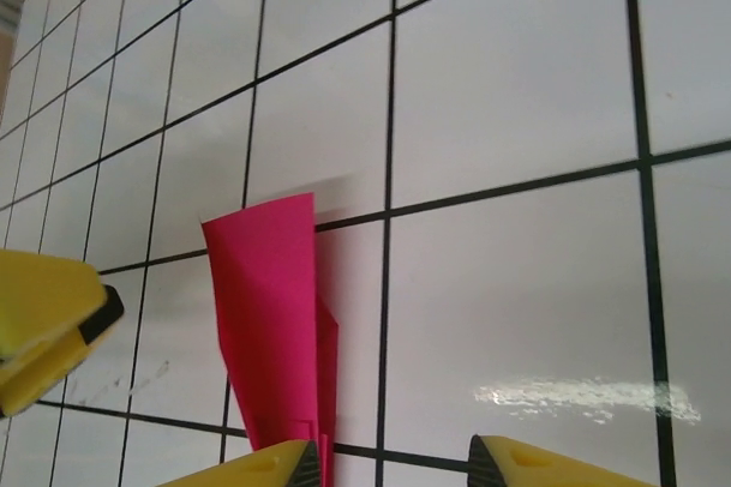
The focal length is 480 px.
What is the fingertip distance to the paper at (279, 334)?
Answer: approx 13.2 centimeters
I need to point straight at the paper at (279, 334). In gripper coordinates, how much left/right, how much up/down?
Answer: To line the gripper up with the paper at (279, 334) in its own frame, it should move 5.0 centimeters left and 4.2 centimeters down.
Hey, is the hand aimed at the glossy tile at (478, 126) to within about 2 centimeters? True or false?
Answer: false
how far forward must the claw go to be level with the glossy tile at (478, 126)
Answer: Looks like 12.9 centimeters.
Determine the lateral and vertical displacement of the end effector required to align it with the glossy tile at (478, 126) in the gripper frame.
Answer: It's 3.5 centimeters right and 4.6 centimeters up in the gripper's frame.
